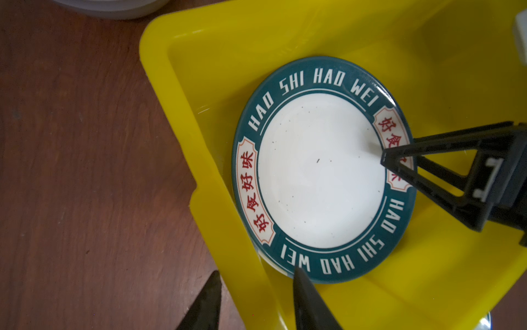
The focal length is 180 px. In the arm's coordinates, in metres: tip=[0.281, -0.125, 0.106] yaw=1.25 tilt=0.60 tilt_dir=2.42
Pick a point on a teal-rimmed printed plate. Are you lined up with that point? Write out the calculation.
Teal-rimmed printed plate: pixel (324, 206)
Spot straight below the gripper: (257, 278)
Gap right in the image ≈ 0.089 m
Gap up in the image ≈ 0.023 m
Image right, in the arm's axes = (cos(yaw), sin(yaw)) = (cos(1.25), sin(1.25)) = (0.315, 0.949)
Image up, in the arm's axes = (-sin(yaw), cos(yaw)) = (-0.949, 0.315)
Move = gap right × image right + gap up × image up = 0.089 × (0.315, 0.949) + 0.023 × (-0.949, 0.315) = (0.006, 0.092) m
New position = tip + move = (0.281, -0.125) + (0.006, 0.092) = (0.287, -0.033) m
Distance to move = √(0.006² + 0.092²) = 0.092 m
Lined up (within 0.02 m)? 0.092 ≥ 0.02, so no
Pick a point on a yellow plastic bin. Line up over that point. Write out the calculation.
Yellow plastic bin: pixel (436, 48)
Spot straight below the gripper: (257, 278)
Gap right in the image ≈ 0.274 m
Gap up in the image ≈ 0.218 m
Image right, in the arm's axes = (cos(yaw), sin(yaw)) = (cos(1.25), sin(1.25)) = (0.315, 0.949)
Image up, in the arm's axes = (-sin(yaw), cos(yaw)) = (-0.949, 0.315)
Move = gap right × image right + gap up × image up = 0.274 × (0.315, 0.949) + 0.218 × (-0.949, 0.315) = (-0.121, 0.329) m
New position = tip + move = (0.281, -0.125) + (-0.121, 0.329) = (0.160, 0.204) m
Distance to move = √((-0.121)² + 0.329²) = 0.351 m
Lined up to begin with (within 0.02 m)? 0.351 ≥ 0.02, so no
